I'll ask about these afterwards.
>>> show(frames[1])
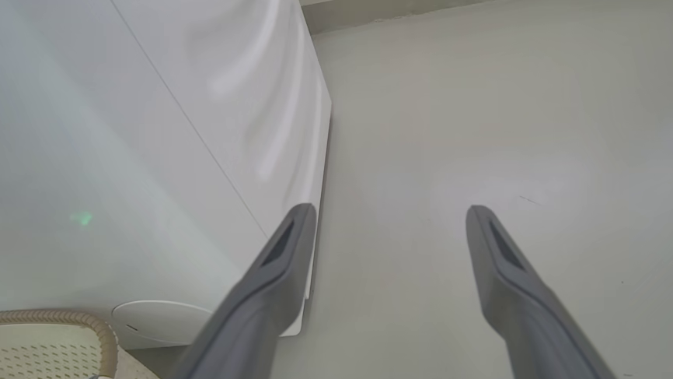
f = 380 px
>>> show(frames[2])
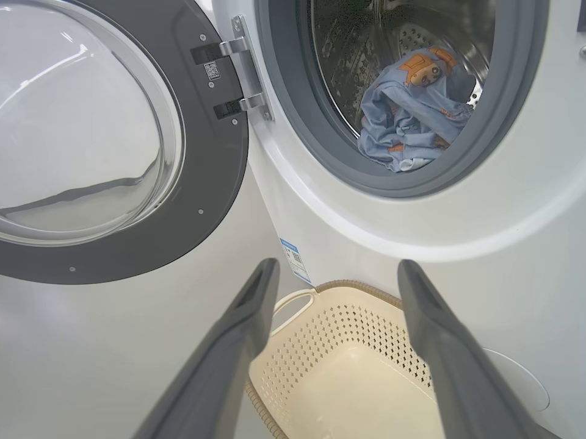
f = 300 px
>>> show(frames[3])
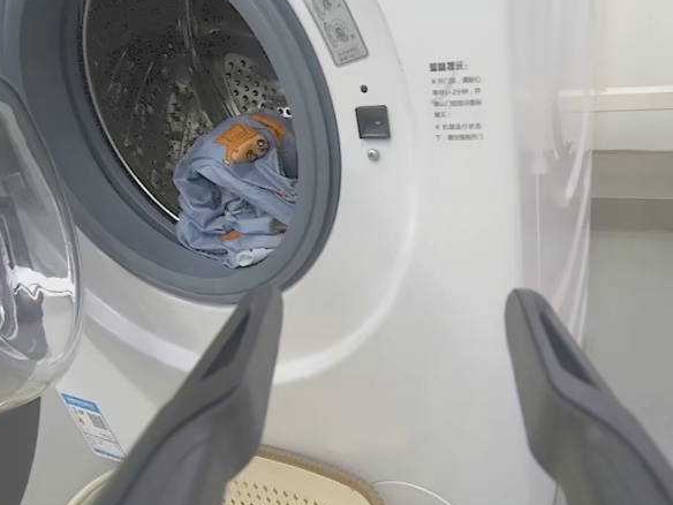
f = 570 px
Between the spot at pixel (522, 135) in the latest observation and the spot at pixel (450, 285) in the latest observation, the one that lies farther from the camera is the spot at pixel (450, 285) in the latest observation.
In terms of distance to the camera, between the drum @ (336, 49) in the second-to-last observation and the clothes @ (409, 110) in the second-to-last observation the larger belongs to the drum.
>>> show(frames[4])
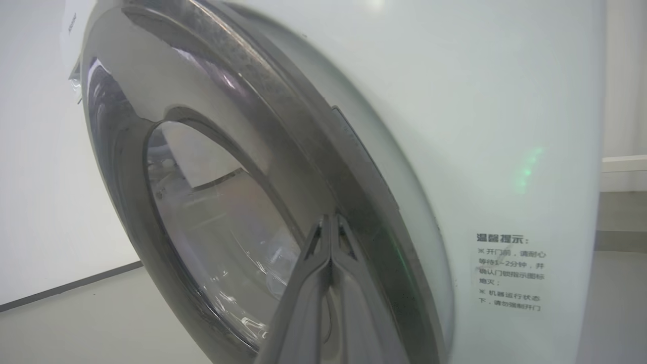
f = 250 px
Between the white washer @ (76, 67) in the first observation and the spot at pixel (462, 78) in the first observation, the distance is 67.0 cm.
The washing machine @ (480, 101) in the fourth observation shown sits 10.5 cm from the camera.
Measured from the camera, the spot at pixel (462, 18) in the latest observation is 10.4 cm away.
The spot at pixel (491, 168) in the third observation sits 33.7 cm from the camera.
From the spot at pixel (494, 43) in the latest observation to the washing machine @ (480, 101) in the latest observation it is 2.4 cm.
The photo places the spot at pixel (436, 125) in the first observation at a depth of 65.1 cm.
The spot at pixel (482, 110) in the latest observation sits 10.5 cm from the camera.
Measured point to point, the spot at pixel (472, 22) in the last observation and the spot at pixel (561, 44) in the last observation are 3.5 cm apart.
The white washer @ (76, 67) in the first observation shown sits 19.6 cm from the camera.
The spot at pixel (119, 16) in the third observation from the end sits 39.3 cm from the camera.
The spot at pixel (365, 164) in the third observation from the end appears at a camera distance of 42.7 cm.
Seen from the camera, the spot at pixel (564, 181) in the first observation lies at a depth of 50.2 cm.
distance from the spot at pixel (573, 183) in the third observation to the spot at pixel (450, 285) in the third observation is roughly 26.4 cm
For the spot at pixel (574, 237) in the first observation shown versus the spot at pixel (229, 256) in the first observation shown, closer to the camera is the spot at pixel (229, 256) in the first observation shown.
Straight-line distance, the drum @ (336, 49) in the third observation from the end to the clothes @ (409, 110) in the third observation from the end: 32.6 cm.
